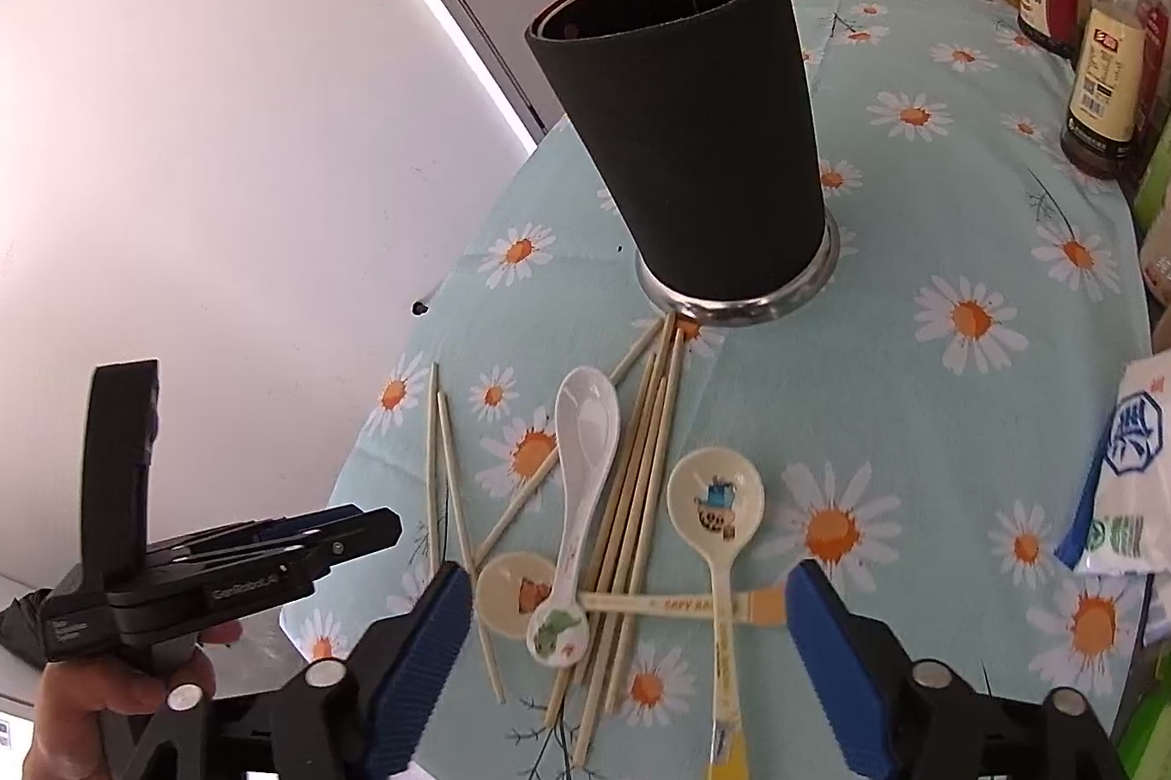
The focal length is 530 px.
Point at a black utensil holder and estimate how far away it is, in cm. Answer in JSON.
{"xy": [699, 143], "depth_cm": 17.4}
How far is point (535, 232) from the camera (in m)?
0.357
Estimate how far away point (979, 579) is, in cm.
18.0
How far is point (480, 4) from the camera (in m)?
1.119
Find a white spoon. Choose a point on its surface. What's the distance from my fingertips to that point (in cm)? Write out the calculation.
Where the fingertips would meet: at (629, 582), depth ≈ 12.9 cm
White spoon: at (583, 469), depth ≈ 25.6 cm
Forward = object depth - fingertip depth = 25.6 - 12.9 = 12.7 cm
Right of the fingertips ≈ -2.1 cm
Down from the fingertips ≈ -2.1 cm
Total distance = √(forward² + right² + down²) = √(12.7² + (-2.1)² + (-2.1)²) = 13.0 cm
